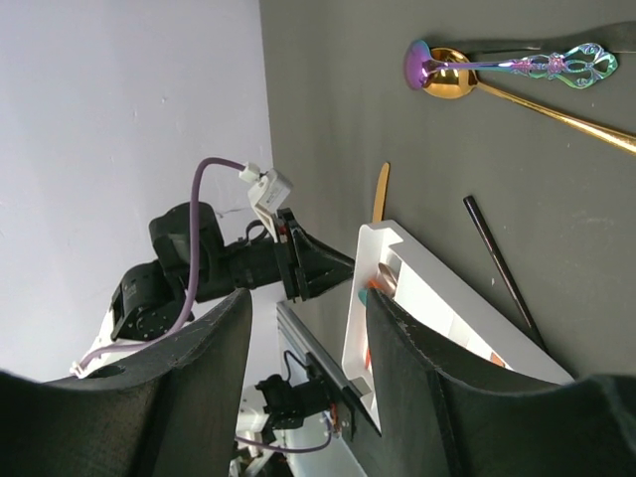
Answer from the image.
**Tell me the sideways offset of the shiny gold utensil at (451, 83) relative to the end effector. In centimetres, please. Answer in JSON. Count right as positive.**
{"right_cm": 11.6}

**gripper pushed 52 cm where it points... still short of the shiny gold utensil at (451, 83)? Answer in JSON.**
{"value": false}

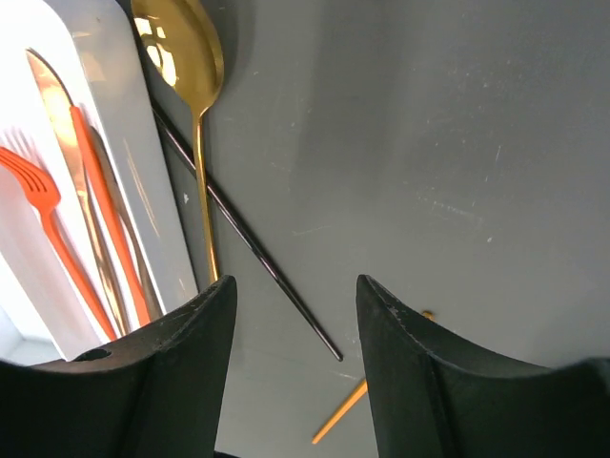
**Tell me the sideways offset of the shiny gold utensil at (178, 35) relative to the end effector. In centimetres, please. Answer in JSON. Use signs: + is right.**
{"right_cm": -4.8}

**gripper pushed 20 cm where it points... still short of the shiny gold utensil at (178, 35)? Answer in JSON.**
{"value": false}

